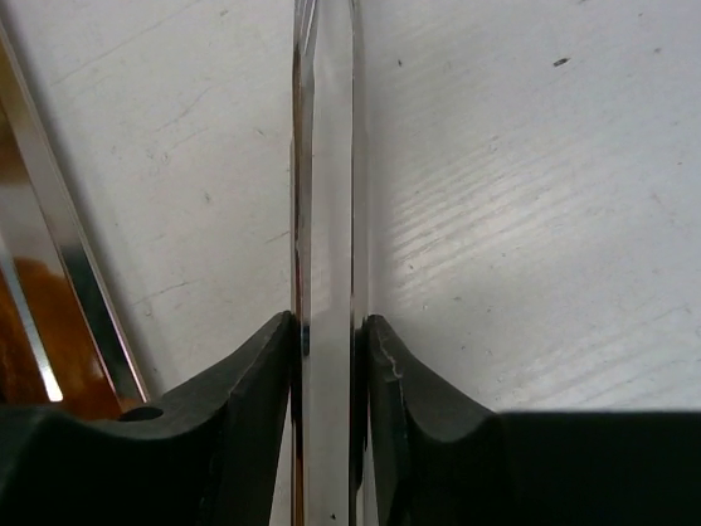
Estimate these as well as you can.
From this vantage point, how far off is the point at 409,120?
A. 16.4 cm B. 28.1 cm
A

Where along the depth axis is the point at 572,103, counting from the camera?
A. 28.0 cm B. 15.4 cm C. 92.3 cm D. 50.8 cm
B

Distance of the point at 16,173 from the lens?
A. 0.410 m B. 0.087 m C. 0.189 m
C

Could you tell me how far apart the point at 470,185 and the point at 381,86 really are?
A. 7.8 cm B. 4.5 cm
B

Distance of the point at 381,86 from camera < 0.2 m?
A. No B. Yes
B

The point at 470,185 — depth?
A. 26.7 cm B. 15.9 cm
B

